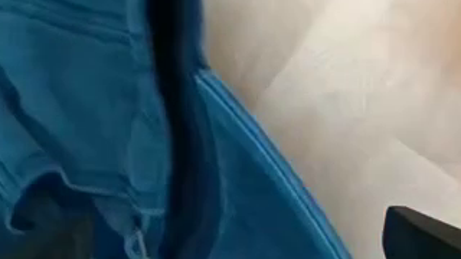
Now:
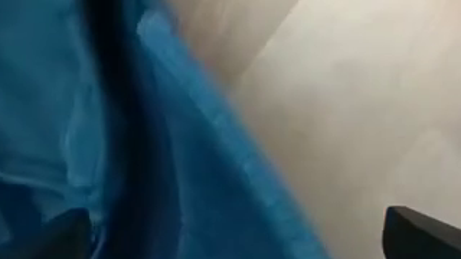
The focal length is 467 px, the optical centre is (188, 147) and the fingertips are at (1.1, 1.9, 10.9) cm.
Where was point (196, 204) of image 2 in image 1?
[235, 199]
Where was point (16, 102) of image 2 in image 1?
[84, 130]
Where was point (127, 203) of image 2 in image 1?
[175, 202]
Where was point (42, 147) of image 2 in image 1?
[105, 163]
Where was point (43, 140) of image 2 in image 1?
[106, 157]
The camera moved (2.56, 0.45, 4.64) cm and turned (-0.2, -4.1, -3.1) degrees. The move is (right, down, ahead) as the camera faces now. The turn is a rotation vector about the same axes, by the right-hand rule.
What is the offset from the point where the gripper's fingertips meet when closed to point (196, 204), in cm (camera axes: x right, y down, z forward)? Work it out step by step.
Match in image 1: (235, 199)
Lens distortion: small
Without the rotation = (235, 199) rotated by (0.2, 4.1, 3.1) degrees = (266, 201)
Parallax in x = 266 - 196 = 70 px
Pixels from centre = 266 - 188 = 78 px
Depth = (focal length × move right - pixels from centre × move ahead) / parallax = (467 × 2.56 - 78 × 4.64) / 70 = (1195.52 - 361.92) / 70 = 833.6 / 70 = 11.9 cm
Right of the camera = (x - centre x) × depth / focal length = (196 - 188) × 11.9 / 467 = 0.2 cm
Down from the camera = (y - centre y) × depth / focal length = (204 - 147) × 11.9 / 467 = 1.5 cm
From the fingertips = (right, down, depth) - fingertips = (0.2, 1.5, 11.9) - (1.1, 1.9, 10.9) = (-0.9, -0.4, 1.0) cm
Would closing now pinch that exact spot? maybe
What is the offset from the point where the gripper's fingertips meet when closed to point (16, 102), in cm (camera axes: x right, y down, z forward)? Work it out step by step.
Match in image 1: (84, 130)
Lens distortion: small
Without the rotation = (84, 130) rotated by (0.2, 4.1, 3.1) degrees = (120, 124)
Parallax in x = 120 - 16 = 104 px
Pixels from centre = 120 - 188 = -68 px
Depth = (focal length × move right - pixels from centre × move ahead) / parallax = (467 × 2.56 - (-68) × 4.64) / 104 = (1195.52 - (-315.52)) / 104 = 1511.04 / 104 = 14.5 cm
Right of the camera = (x - centre x) × depth / focal length = (16 - 188) × 14.5 / 467 = -5.3 cm
Down from the camera = (y - centre y) × depth / focal length = (102 - 147) × 14.5 / 467 = -1.4 cm
From the fingertips = (right, down, depth) - fingertips = (-5.3, -1.4, 14.5) - (1.1, 1.9, 10.9) = (-6.4, -3.3, 3.6) cm
Would closing now pinch that exact spot? no
